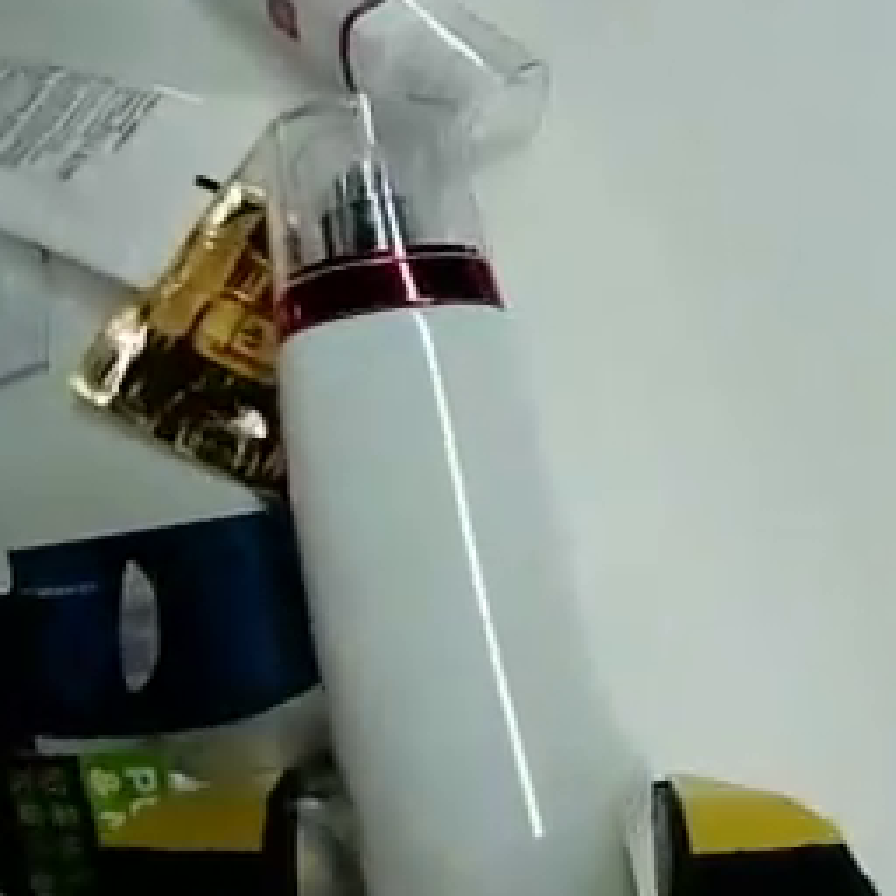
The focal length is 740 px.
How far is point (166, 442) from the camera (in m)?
0.144
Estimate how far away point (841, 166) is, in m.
0.172
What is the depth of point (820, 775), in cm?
12.8
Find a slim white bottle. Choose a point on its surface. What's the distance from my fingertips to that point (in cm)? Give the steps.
Where the fingertips would meet: at (542, 758), depth ≈ 12.8 cm
Slim white bottle: at (495, 778), depth ≈ 9.2 cm
Forward = object depth - fingertip depth = 9.2 - 12.8 = -3.6 cm
Right of the fingertips ≈ -0.9 cm
Down from the fingertips ≈ -1.2 cm
Straight-line distance = √(forward² + right² + down²) = √((-3.6)² + (-0.9)² + (-1.2)²) = 3.9 cm
